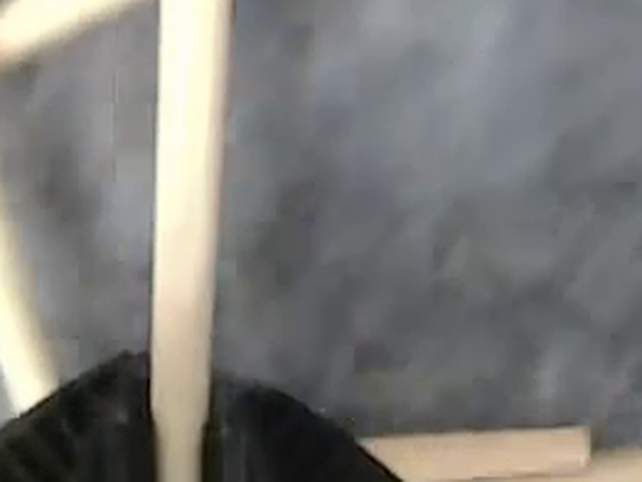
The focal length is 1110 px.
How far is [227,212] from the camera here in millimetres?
125

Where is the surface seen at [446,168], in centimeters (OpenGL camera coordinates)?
(1.4, 0.8, -12.3)

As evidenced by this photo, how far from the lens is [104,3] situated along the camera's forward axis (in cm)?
11.2

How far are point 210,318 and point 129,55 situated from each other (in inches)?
1.18

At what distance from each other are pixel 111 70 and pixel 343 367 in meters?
0.045

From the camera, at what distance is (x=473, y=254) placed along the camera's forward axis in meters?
0.128

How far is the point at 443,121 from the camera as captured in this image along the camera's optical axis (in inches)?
4.72

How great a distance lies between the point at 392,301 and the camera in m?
0.130

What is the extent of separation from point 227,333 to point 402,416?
0.079 ft

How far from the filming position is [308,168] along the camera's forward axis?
0.122m

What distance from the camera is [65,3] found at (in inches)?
4.42

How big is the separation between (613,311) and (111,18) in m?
0.066

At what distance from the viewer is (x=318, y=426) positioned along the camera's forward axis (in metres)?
0.123

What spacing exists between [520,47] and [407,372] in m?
0.041

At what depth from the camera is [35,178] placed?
0.400 feet

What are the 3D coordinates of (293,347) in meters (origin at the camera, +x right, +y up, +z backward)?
(-0.003, -0.013, -0.132)

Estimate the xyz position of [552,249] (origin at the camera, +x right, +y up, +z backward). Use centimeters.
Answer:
(2.6, -0.1, -12.8)

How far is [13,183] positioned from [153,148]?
1.6 centimetres
